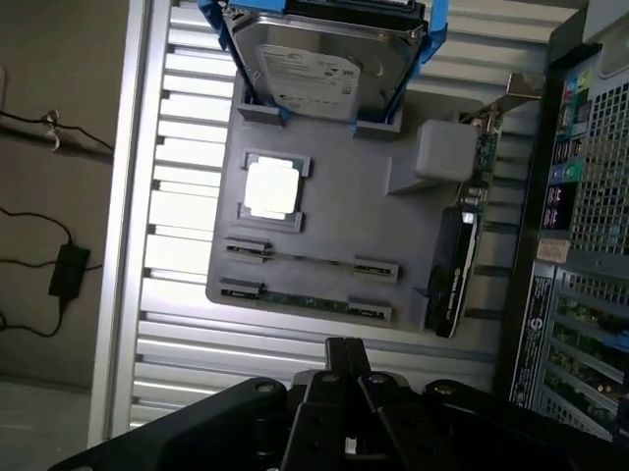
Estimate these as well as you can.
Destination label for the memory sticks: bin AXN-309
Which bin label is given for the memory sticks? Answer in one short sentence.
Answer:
The memory sticks should go in bin AXN-309.
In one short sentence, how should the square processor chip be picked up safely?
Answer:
Hold it only by its edges and avoid touching the contacts underneath.
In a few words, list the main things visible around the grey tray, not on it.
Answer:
Ridged metal surface, computer case, black cables, black gripper
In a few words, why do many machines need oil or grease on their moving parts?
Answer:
To reduce friction and wear
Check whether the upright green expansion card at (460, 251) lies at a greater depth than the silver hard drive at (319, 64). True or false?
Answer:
true
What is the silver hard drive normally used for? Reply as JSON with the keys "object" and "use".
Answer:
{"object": "hard drive", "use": "storing computer files and data"}
